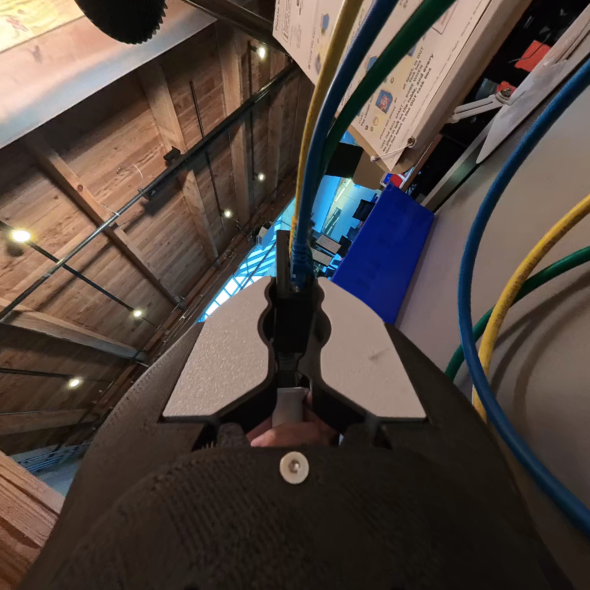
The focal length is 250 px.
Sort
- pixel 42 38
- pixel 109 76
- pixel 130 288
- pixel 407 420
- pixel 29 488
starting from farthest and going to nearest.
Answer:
pixel 130 288 > pixel 109 76 > pixel 42 38 > pixel 29 488 > pixel 407 420

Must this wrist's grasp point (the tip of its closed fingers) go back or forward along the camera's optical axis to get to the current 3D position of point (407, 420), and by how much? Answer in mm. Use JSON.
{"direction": "back", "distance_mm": 82}

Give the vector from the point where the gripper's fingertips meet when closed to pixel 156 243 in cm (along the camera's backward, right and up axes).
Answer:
(-383.7, -222.7, 81.5)

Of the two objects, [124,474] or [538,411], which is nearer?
[124,474]

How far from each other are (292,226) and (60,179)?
3.108 m

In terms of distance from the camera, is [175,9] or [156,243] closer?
[175,9]

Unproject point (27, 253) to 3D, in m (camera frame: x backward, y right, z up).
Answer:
(-2.408, -2.599, 0.402)

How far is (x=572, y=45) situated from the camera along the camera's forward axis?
0.271 m

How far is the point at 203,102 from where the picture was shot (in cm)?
332.9

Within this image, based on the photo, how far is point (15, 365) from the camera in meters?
2.906

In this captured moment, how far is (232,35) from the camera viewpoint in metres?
2.892

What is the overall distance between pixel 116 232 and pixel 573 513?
358.7 centimetres

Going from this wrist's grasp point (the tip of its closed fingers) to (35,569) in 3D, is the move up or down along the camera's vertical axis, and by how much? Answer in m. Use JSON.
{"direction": "down", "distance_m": 0.053}

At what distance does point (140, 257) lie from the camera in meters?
3.439

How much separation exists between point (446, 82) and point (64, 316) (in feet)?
14.011

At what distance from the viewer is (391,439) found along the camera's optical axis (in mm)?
59

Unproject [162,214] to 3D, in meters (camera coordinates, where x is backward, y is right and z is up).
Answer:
(-3.740, -2.008, 1.214)

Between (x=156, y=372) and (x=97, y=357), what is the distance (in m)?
5.233

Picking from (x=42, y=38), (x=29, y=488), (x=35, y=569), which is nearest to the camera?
(x=35, y=569)

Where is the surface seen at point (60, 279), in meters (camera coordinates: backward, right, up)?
(-2.850, -2.694, 0.182)

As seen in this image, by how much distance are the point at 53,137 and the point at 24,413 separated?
3.551 meters

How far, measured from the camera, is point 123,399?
6.7cm

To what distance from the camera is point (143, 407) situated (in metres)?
0.065

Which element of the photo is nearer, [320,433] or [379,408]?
[379,408]

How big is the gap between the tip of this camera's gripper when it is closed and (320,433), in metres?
0.118

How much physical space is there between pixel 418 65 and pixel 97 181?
3393 millimetres

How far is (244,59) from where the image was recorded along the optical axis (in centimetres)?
355.9
